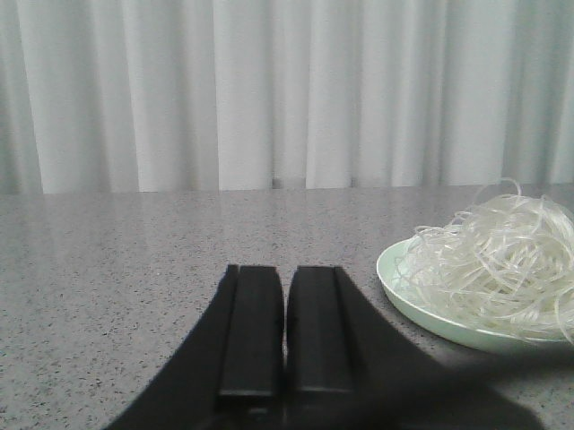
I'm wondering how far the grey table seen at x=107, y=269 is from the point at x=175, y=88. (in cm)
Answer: Somewhere around 37.1 centimetres.
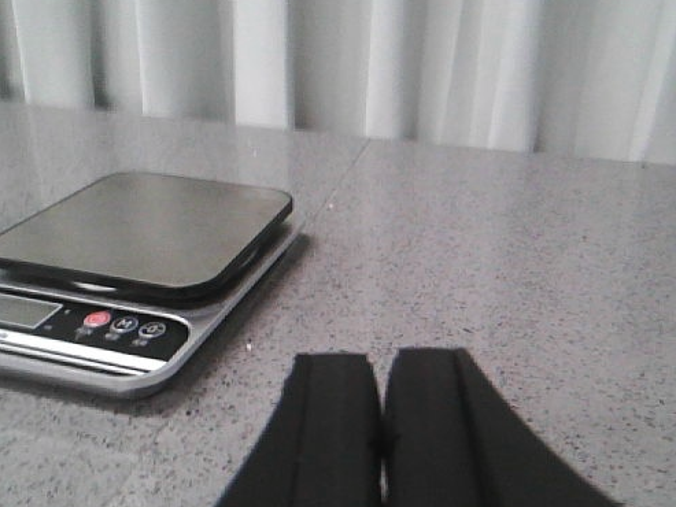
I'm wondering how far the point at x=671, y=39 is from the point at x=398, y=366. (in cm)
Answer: Somewhere around 62.5 centimetres.
